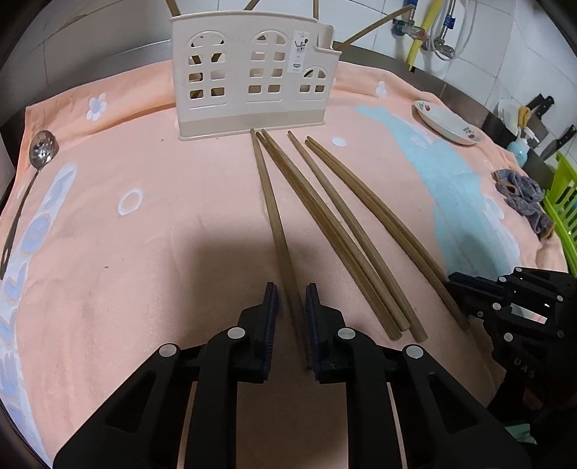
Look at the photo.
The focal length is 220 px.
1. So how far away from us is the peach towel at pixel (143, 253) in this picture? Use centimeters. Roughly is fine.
13
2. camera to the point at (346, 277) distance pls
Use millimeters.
140
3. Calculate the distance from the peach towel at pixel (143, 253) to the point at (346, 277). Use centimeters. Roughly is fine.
14
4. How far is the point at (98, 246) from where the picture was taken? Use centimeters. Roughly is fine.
12
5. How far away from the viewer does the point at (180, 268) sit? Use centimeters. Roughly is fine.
13
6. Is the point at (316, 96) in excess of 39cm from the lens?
no
